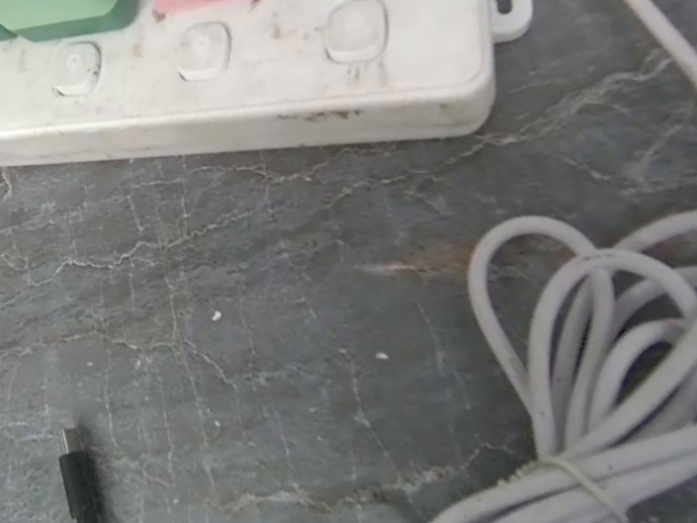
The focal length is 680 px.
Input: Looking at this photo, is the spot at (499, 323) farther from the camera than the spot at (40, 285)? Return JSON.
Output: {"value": false}
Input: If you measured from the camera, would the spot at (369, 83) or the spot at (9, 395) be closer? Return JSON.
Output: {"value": "spot at (369, 83)"}
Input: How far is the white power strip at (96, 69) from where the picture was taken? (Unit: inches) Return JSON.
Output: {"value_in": 7.4}
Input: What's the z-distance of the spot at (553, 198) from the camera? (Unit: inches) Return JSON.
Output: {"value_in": 7.7}
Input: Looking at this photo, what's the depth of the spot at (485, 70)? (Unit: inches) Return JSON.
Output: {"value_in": 6.8}
